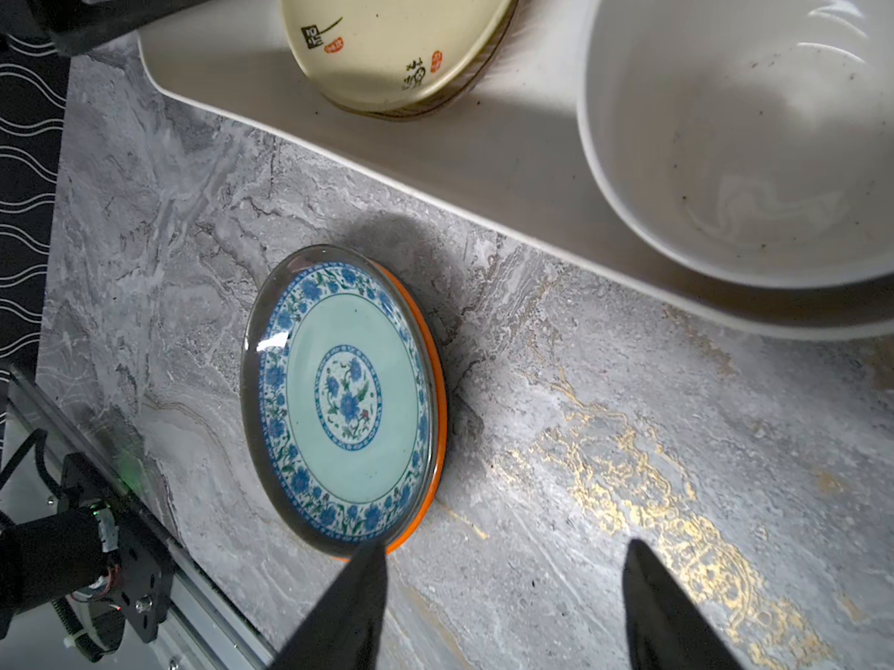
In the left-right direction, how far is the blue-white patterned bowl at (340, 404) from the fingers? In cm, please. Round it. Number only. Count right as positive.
-9

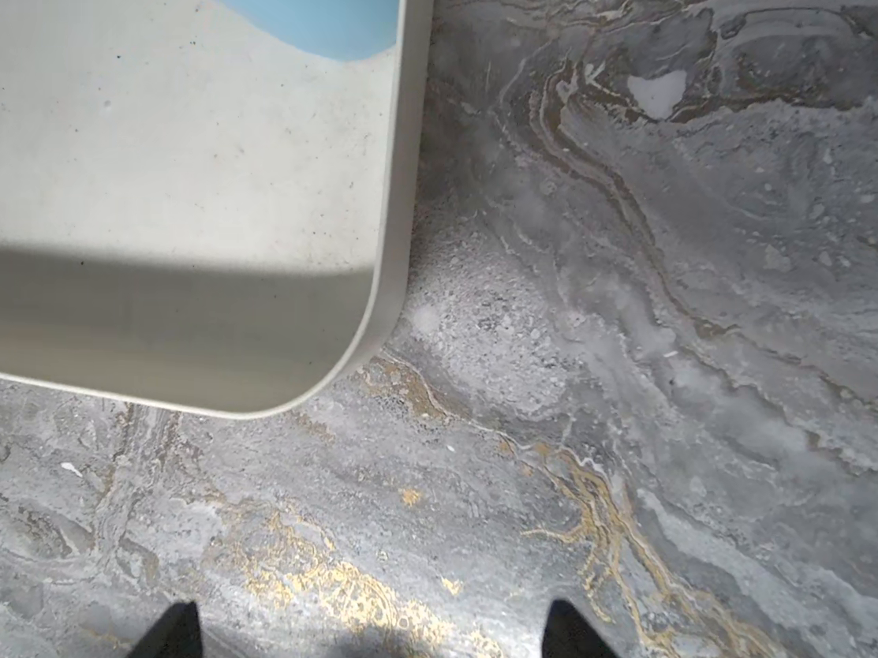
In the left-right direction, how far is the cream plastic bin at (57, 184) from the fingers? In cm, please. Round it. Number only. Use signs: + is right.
-17

